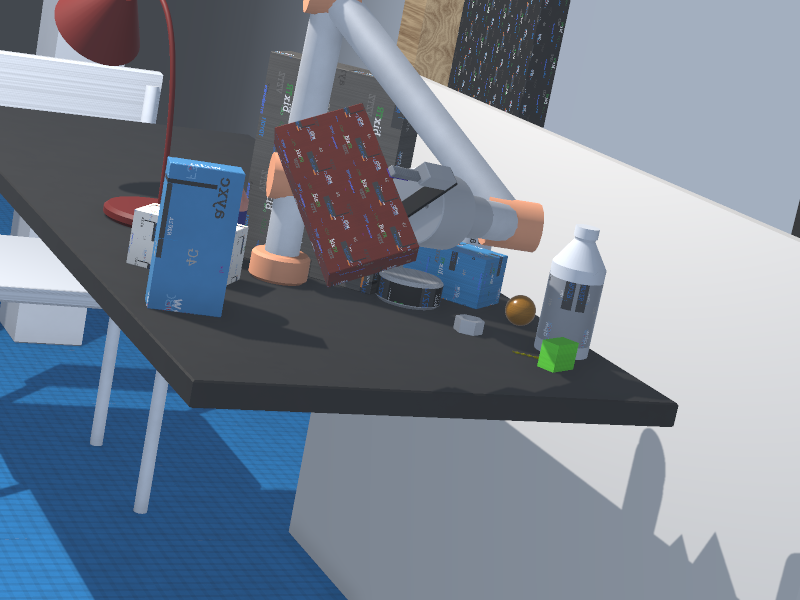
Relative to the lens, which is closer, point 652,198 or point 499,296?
point 499,296

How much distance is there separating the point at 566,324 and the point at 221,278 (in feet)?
1.405

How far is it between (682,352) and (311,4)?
74.0cm

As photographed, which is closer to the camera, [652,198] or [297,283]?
[297,283]

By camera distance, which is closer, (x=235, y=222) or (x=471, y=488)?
(x=235, y=222)

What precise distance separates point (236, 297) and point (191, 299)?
0.405 feet

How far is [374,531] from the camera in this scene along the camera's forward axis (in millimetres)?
3251

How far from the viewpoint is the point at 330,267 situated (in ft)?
5.684

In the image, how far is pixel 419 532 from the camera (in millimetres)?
3089

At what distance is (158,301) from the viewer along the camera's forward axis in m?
1.977

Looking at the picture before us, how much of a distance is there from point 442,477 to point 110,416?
1312 millimetres

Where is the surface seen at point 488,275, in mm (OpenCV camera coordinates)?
(116, -32, 2279)

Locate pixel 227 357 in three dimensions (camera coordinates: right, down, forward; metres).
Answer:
(-0.184, 0.061, 1.849)

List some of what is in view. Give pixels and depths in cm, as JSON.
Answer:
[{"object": "box", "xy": [464, 273], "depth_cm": 227.8}]

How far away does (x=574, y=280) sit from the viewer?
2094 millimetres

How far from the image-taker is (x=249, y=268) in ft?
7.292

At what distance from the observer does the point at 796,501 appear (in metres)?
2.185

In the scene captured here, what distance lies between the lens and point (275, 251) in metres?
2.206
